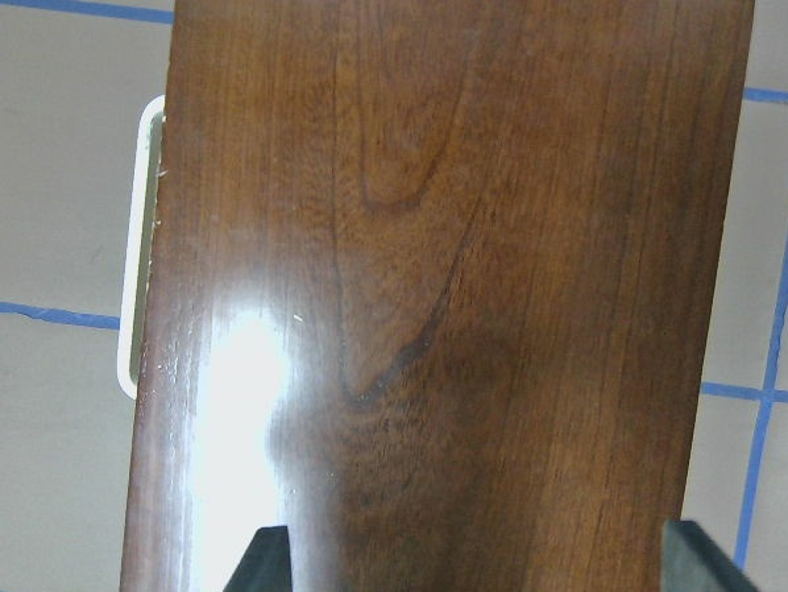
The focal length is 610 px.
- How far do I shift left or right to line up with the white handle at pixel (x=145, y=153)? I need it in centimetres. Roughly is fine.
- left 17 cm
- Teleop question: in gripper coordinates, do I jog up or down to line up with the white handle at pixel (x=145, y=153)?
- up
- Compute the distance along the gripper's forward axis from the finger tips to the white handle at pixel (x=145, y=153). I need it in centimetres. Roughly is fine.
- 20 cm
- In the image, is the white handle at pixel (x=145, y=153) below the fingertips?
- no
